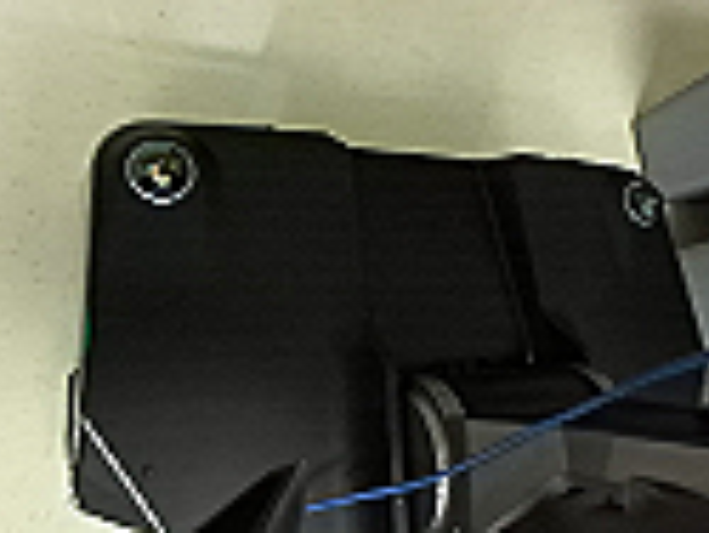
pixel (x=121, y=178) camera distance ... 0.433 metres.
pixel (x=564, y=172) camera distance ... 0.585 metres.
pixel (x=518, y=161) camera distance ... 0.571 metres.
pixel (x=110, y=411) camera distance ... 0.392 metres.
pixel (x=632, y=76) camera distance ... 1.096 metres.
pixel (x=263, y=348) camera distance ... 0.427 metres.
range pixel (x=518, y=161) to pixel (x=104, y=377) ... 0.458 metres.
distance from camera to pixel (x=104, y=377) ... 0.398 metres.
